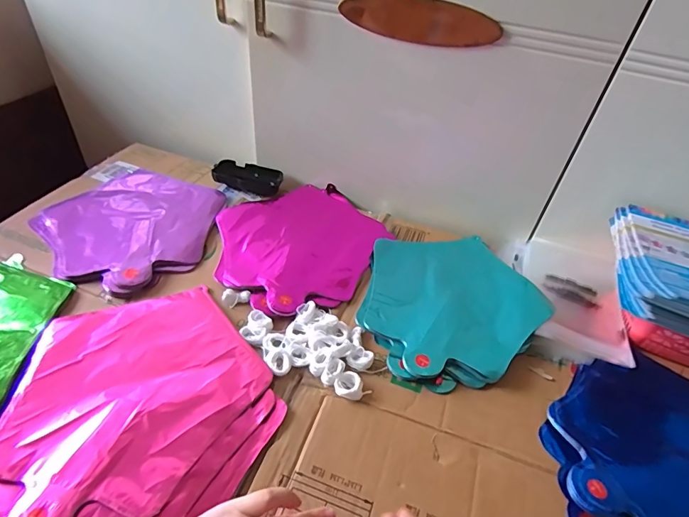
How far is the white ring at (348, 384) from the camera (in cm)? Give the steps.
Opposite edges: (333, 385), (362, 385)
True span ≈ 3.0 cm
Span in pixels = 362 - 333 = 29 px
Focal length ≈ 420 px
Depth = focal length * true span / span in pixels = 420 * 3.0 / 29 = 43.4 cm
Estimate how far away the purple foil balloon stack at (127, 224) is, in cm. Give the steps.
Opposite edges: (52, 266), (225, 196)
True span ≈ 25.6 cm
Span in pixels = sqrt((225 - 52)^2 + (266 - 196)^2) = 187 px
Depth = focal length * true span / span in pixels = 420 * 25.6 / 187 = 57.5 cm
